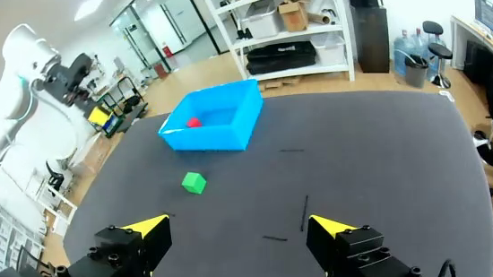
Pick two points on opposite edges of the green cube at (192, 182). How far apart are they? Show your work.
Real size: about 4.6 cm
Endpoints: (183, 177), (204, 188)
Apparent size = sqrt((204 - 183)^2 + (188 - 177)^2) = 24 px
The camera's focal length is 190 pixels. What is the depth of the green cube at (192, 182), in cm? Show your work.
Distance = focal length * real size / apparent size = 190 * 4.6 / 24 = 36.4 cm
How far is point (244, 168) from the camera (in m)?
0.36
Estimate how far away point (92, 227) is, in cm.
41.6
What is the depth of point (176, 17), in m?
2.98
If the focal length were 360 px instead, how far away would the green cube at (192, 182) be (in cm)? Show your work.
Distance = focal length * real size / apparent size = 360 * 4.6 / 24 = 69.0 cm
